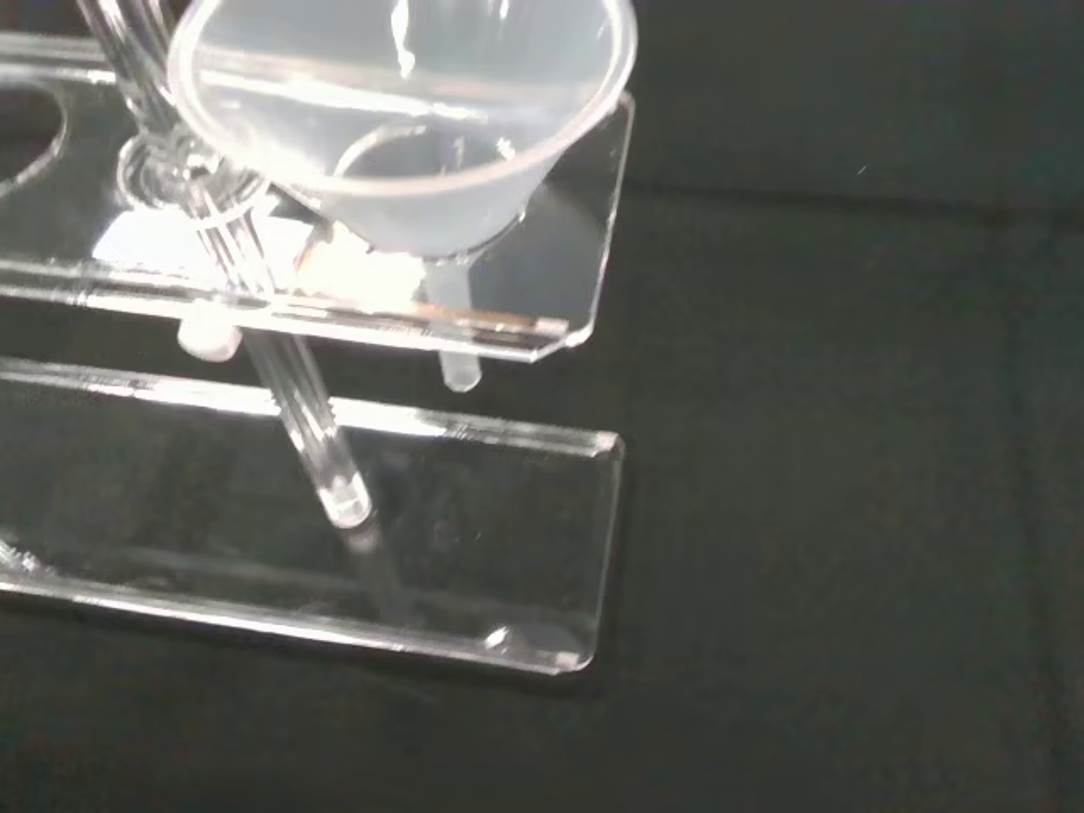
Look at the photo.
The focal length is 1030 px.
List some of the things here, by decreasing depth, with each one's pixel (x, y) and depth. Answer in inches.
1. clear acrylic rack: [483, 541]; 15.2 in
2. clear plastic funnel: [422, 127]; 9.1 in
3. clear glass tube: [134, 34]; 8.3 in

